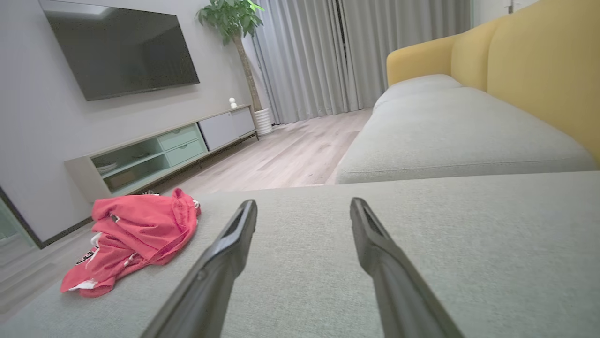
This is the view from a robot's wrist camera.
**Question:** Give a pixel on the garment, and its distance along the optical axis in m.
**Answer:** x=136, y=234, 0.36 meters

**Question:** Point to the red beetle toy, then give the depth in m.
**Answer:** I can't find the red beetle toy in this picture.

